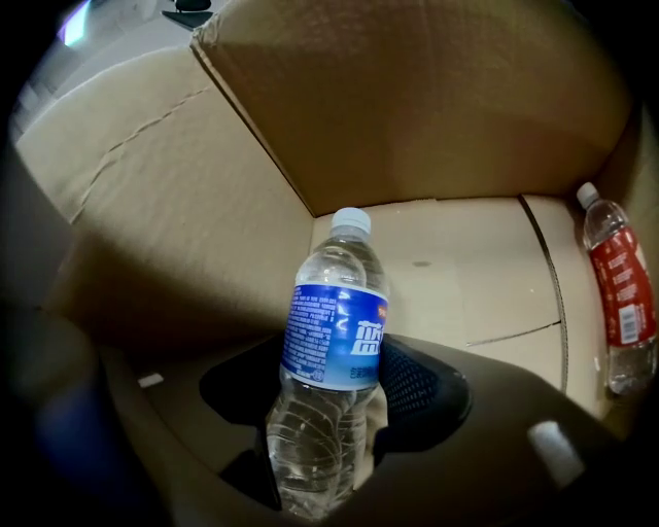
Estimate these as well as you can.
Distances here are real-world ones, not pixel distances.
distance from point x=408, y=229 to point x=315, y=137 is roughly 0.11m
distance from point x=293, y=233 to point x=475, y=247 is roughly 0.17m
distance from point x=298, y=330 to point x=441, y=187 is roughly 0.17m
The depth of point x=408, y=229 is 0.14m.
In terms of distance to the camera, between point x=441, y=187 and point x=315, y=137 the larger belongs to point x=441, y=187.
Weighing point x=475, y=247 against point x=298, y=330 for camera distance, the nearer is point x=298, y=330.
